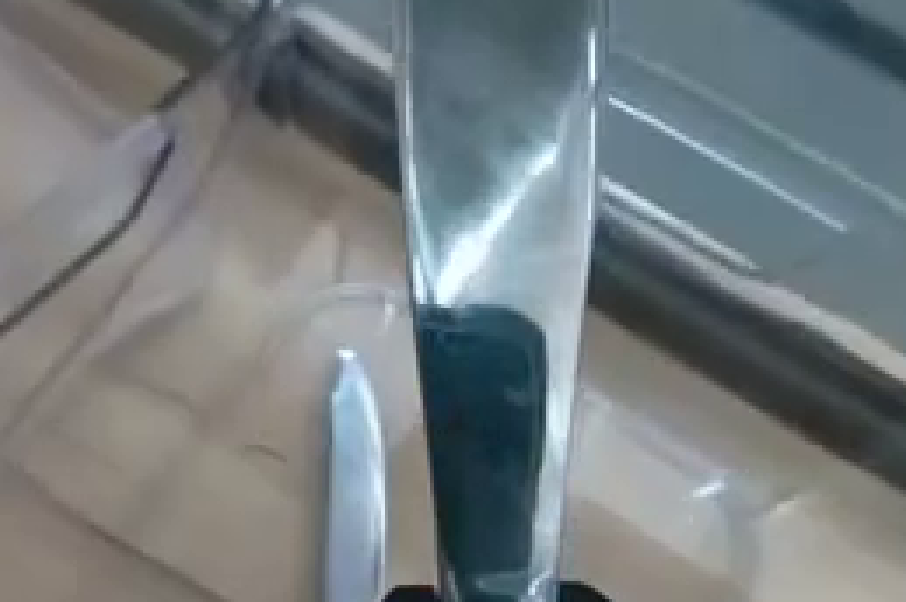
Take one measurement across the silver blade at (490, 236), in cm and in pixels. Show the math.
Real span ≈ 1.5 cm
Opposite edges: (411, 236), (589, 236)
Span in pixels = 589 - 411 = 178 px
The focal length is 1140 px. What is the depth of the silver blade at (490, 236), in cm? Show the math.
Depth = focal length × real span / span in pixels = 1140 × 1.5 / 178 = 9.6 cm
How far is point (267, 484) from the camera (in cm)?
29.6
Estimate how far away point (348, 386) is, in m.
0.308
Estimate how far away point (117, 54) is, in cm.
33.4
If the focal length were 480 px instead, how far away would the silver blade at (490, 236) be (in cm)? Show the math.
Depth = focal length × real span / span in pixels = 480 × 1.5 / 178 = 4.0 cm
